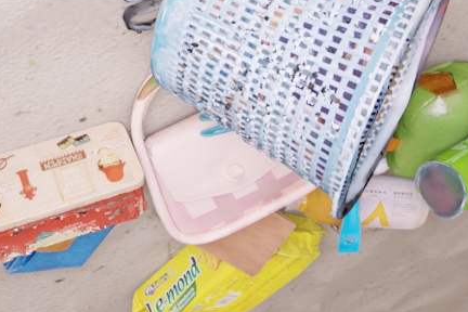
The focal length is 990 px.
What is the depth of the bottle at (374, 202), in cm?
127.3
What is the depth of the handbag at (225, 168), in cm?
103.9
